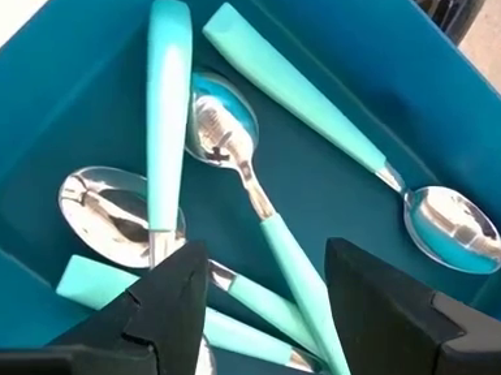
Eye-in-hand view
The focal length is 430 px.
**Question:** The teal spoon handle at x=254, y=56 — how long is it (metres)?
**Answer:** 0.110m.

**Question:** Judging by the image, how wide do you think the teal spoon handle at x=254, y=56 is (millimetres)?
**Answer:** 16mm.

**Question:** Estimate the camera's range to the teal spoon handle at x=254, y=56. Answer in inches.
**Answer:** 7.6in.

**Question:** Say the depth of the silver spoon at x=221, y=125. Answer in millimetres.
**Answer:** 195mm.

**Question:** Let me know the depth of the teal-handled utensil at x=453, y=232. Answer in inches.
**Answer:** 8.6in.

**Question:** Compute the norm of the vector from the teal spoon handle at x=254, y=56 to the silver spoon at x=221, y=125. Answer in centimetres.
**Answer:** 3.4cm.

